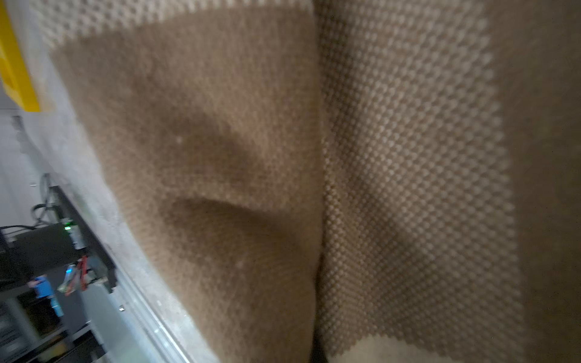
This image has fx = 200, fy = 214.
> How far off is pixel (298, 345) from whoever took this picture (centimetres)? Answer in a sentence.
Pixel (298, 345) sits about 6.7 centimetres away.
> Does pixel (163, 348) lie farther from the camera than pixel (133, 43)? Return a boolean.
true
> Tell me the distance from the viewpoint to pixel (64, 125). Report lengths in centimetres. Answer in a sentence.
I'd say 26.3 centimetres.
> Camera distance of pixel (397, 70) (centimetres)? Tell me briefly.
About 5.4 centimetres.
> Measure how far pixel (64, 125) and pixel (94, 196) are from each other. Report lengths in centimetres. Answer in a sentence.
That's roughly 9.2 centimetres.
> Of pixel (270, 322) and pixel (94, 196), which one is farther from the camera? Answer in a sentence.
That's pixel (94, 196).
